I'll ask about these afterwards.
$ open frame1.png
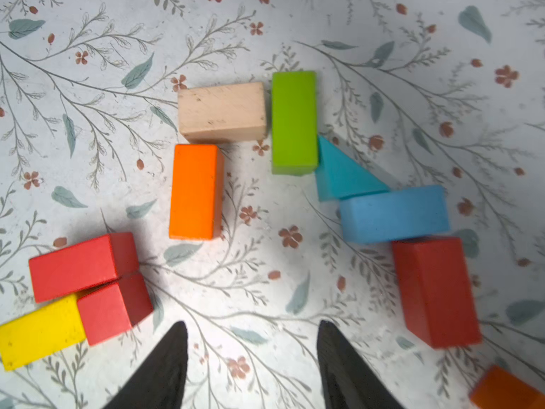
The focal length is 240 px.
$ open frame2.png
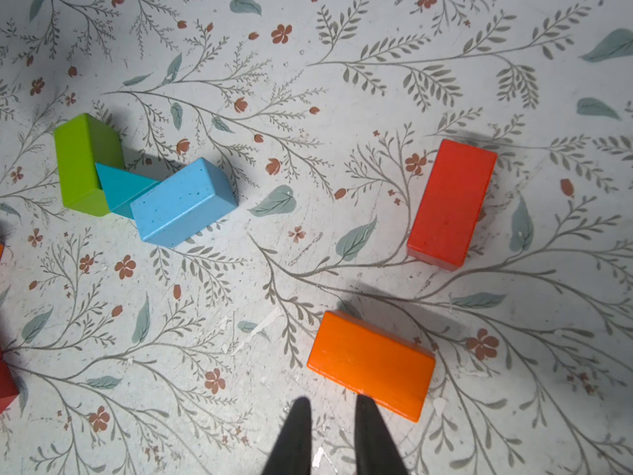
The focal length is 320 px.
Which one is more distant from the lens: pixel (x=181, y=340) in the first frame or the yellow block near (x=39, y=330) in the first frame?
The yellow block near (x=39, y=330) in the first frame
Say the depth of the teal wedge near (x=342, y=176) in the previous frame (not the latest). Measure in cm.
15.6 cm
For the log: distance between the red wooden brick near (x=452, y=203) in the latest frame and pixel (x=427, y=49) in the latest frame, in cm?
11.6 cm
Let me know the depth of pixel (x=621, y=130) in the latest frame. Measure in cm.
17.2 cm
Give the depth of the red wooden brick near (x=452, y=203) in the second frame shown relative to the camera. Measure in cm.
16.3 cm
